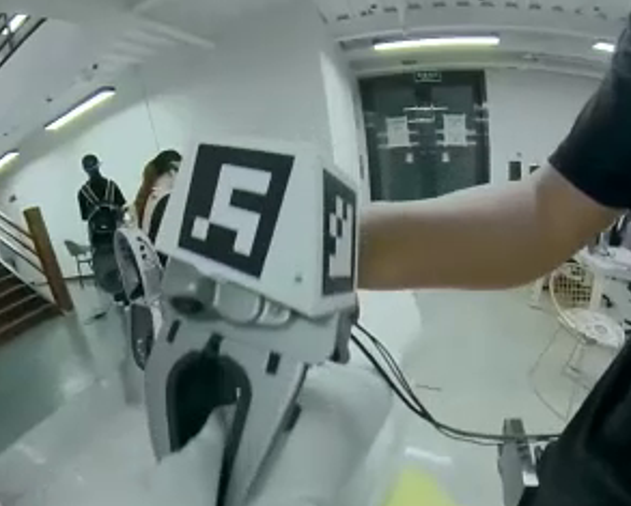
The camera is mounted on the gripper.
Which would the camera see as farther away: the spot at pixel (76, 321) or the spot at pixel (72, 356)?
The spot at pixel (76, 321)
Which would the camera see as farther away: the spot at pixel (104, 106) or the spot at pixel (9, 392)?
The spot at pixel (104, 106)
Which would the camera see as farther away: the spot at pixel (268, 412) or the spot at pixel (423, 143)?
The spot at pixel (423, 143)
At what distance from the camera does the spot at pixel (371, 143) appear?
5.66 metres
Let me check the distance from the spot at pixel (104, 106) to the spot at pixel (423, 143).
4.53 metres
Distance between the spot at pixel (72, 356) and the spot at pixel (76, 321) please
0.91 metres
